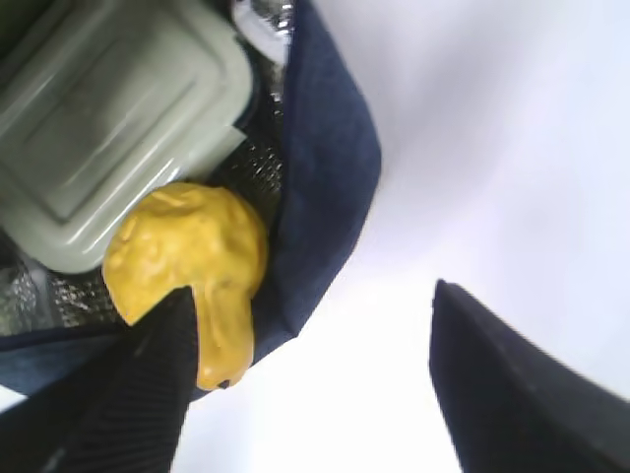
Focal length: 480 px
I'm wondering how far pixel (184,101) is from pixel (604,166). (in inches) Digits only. 9.2
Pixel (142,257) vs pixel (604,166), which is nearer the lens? pixel (142,257)
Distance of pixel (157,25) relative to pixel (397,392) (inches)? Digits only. 9.3
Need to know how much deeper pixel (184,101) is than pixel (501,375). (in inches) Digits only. 5.8
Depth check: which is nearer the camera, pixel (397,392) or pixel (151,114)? pixel (151,114)
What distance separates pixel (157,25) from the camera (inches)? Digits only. 9.0
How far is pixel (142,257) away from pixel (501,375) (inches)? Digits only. 6.2
